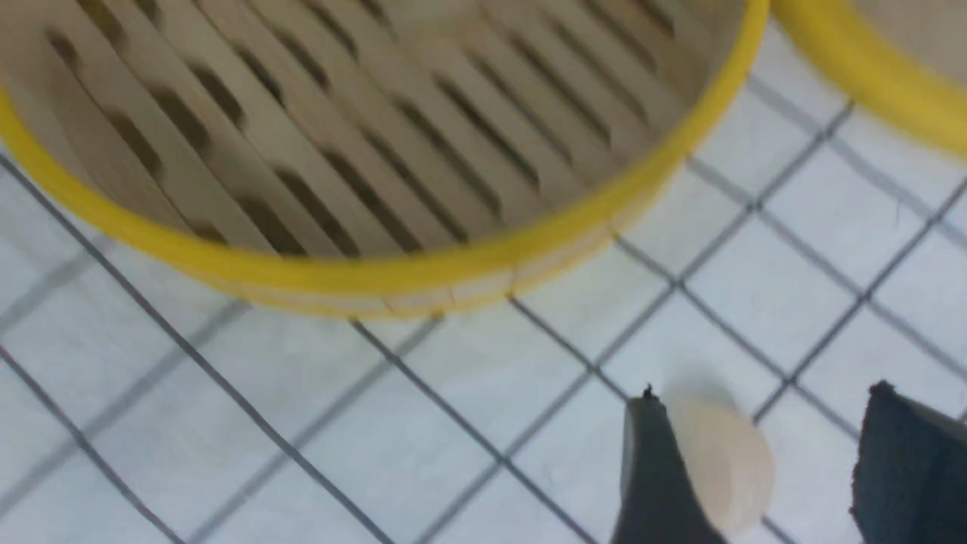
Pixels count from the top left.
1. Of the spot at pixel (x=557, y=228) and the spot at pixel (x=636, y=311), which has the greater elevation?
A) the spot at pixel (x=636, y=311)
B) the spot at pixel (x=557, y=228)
B) the spot at pixel (x=557, y=228)
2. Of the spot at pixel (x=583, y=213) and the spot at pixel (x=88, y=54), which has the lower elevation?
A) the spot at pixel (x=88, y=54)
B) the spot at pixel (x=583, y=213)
A) the spot at pixel (x=88, y=54)
